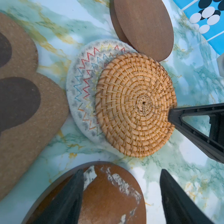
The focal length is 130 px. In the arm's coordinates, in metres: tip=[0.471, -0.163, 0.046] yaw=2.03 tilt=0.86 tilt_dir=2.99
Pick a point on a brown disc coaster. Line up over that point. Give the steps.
Brown disc coaster: at (108, 193)
Where the gripper would land: (106, 169)
Gap right in the image ≈ 0.002 m
Gap up in the image ≈ -0.018 m
Image right, in the arm's axes = (cos(yaw), sin(yaw)) = (cos(2.03), sin(2.03)) = (-0.443, 0.896)
Image up, in the arm's axes = (-sin(yaw), cos(yaw)) = (-0.896, -0.443)
Move = gap right · image right + gap up · image up = 0.002 · (-0.443, 0.896) + (-0.018) · (-0.896, -0.443) = (0.015, 0.010) m
New position = tip + move = (0.471, -0.163) + (0.015, 0.010) = (0.486, -0.153) m
Length of the move = √(0.015² + 0.010²) = 0.018 m
Lined up before moving (within 0.02 m)? 0.018 < 0.02, so yes
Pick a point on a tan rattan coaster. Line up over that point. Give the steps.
Tan rattan coaster: at (136, 114)
Where the gripper would land: (106, 169)
Gap right in the image ≈ 0.033 m
Gap up in the image ≈ 0.048 m
Image right, in the arm's axes = (cos(yaw), sin(yaw)) = (cos(2.03), sin(2.03)) = (-0.443, 0.896)
Image up, in the arm's axes = (-sin(yaw), cos(yaw)) = (-0.896, -0.443)
Move = gap right · image right + gap up · image up = 0.033 · (-0.443, 0.896) + 0.048 · (-0.896, -0.443) = (-0.058, 0.008) m
New position = tip + move = (0.471, -0.163) + (-0.058, 0.008) = (0.413, -0.155) m
Length of the move = √((-0.058)² + 0.008²) = 0.059 m
Lined up before moving (within 0.02 m)? 0.059 ≥ 0.02, so no
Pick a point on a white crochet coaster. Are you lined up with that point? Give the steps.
White crochet coaster: at (83, 87)
Where the gripper would land: (106, 169)
Gap right in the image ≈ -0.023 m
Gap up in the image ≈ 0.068 m
Image right, in the arm's axes = (cos(yaw), sin(yaw)) = (cos(2.03), sin(2.03)) = (-0.443, 0.896)
Image up, in the arm's axes = (-sin(yaw), cos(yaw)) = (-0.896, -0.443)
Move = gap right · image right + gap up · image up = -0.023 · (-0.443, 0.896) + 0.068 · (-0.896, -0.443) = (-0.051, -0.051) m
New position = tip + move = (0.471, -0.163) + (-0.051, -0.051) = (0.420, -0.214) m
Length of the move = √((-0.051)² + (-0.051)²) = 0.072 m
Lined up (within 0.02 m)? 0.072 ≥ 0.02, so no
